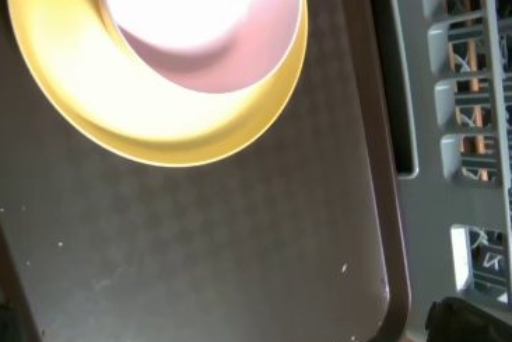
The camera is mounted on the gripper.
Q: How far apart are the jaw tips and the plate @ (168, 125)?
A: 20.0 centimetres
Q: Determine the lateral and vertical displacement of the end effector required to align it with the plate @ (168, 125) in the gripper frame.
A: left: 3.4 centimetres, then down: 3.2 centimetres
